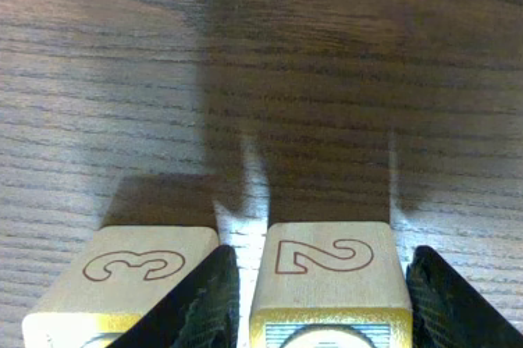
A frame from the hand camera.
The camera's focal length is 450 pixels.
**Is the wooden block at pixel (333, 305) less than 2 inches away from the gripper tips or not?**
Yep

